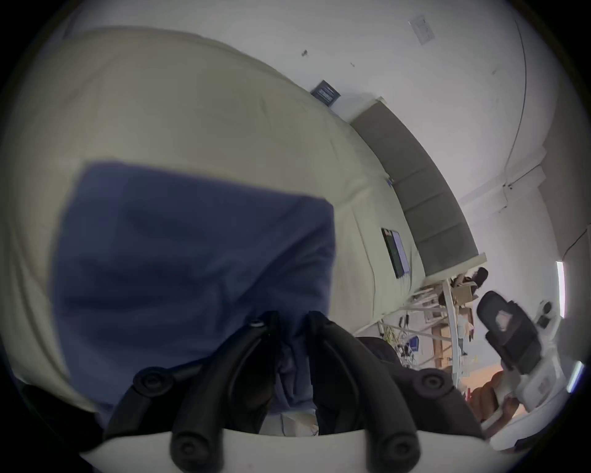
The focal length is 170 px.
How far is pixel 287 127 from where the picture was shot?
1.174 feet

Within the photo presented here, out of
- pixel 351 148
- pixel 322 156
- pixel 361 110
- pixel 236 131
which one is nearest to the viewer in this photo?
pixel 236 131

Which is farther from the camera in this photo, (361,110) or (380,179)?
(361,110)

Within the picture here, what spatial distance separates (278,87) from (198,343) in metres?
0.72

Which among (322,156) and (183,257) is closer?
(183,257)

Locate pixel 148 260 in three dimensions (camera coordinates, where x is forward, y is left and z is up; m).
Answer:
(0.115, 0.127, -0.020)

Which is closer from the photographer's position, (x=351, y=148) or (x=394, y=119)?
(x=351, y=148)

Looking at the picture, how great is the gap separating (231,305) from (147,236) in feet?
0.33

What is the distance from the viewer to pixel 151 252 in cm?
11.9

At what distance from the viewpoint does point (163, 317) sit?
0.11 m

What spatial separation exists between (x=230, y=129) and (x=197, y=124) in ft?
0.18

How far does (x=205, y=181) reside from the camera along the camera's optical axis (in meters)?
0.17

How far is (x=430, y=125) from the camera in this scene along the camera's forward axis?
113.8cm

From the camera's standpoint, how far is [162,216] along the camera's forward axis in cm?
13.1

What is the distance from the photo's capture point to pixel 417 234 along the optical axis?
2.261 ft

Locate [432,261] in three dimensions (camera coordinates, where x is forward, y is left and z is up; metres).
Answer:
(0.623, -0.609, -0.109)

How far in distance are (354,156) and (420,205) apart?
41.0cm

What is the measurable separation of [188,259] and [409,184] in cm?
94.3

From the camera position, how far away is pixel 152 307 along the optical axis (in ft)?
0.35

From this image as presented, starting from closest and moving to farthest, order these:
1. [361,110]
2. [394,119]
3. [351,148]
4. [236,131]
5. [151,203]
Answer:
[151,203], [236,131], [351,148], [394,119], [361,110]

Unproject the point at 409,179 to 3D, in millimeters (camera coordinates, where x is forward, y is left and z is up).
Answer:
(737, -579, 294)

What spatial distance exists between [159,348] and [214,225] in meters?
0.12

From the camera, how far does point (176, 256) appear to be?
135 mm
